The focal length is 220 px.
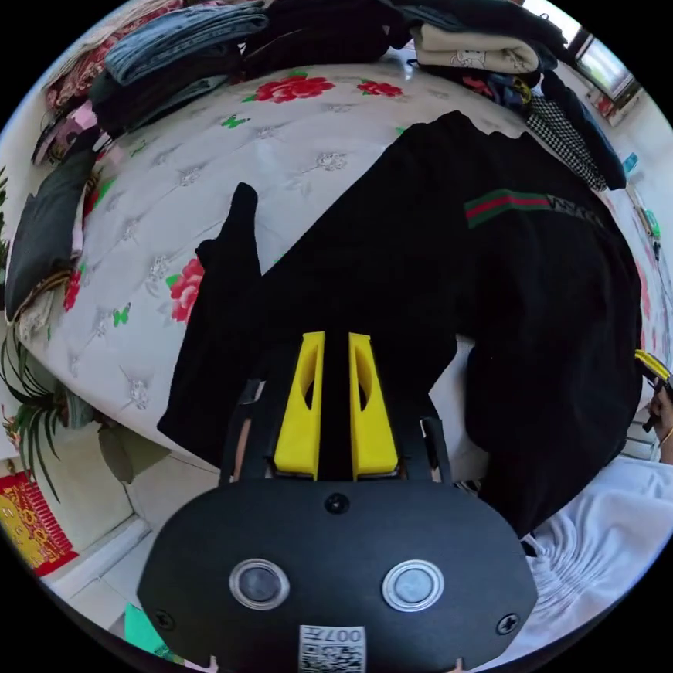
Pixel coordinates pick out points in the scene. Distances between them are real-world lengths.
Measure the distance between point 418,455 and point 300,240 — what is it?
8.05 inches

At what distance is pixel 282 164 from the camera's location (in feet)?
0.701

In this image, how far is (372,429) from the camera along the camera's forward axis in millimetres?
71

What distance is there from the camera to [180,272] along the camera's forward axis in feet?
0.674

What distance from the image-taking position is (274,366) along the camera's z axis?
95 millimetres

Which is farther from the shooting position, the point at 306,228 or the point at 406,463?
the point at 306,228

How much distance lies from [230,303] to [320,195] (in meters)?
0.148

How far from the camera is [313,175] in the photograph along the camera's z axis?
211 mm

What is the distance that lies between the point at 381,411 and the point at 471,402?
156 millimetres

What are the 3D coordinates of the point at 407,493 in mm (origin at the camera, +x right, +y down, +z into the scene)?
(19, 42, 47)

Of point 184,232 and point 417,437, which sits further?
point 184,232

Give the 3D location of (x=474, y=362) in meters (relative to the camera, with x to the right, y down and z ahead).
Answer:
(0.131, 0.026, 0.182)

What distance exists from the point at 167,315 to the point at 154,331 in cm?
2.5

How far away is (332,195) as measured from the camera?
0.207 meters

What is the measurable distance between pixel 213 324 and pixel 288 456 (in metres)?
0.165

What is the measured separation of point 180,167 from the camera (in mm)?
221

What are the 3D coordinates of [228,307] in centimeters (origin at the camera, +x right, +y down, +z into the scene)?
(-10.1, -2.6, 18.8)

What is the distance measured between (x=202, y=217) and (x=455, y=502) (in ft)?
1.043

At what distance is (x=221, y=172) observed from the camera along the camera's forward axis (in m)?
0.216

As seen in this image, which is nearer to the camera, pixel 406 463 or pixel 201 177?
pixel 406 463

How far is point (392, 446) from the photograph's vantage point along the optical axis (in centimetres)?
6.6
